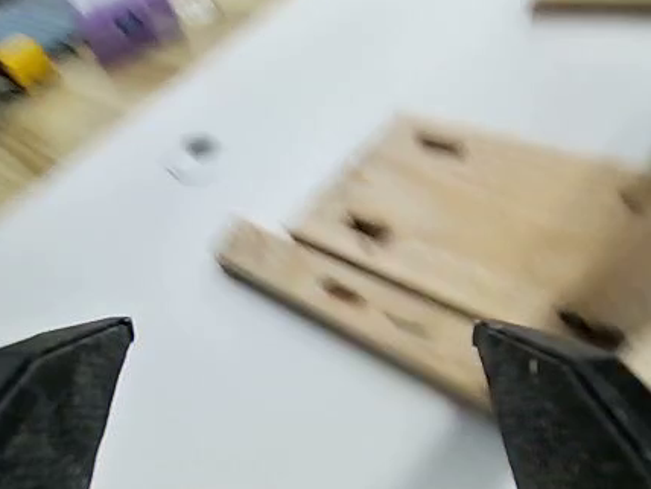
What's the camera's distance to point (130, 334) (millimetres)? Leave out the unit. -> 97
So which is further, point (49, 450) or point (496, 354)? -> point (496, 354)
What is the distance between the camera and point (57, 361) (millimetres)? Leave out the unit. -> 67
please estimate depth for point (41, 366)
(in millimetres) Leave out the unit. -> 64
Quick one: depth of point (28, 436) (millimetres)? Leave out the unit. -> 58
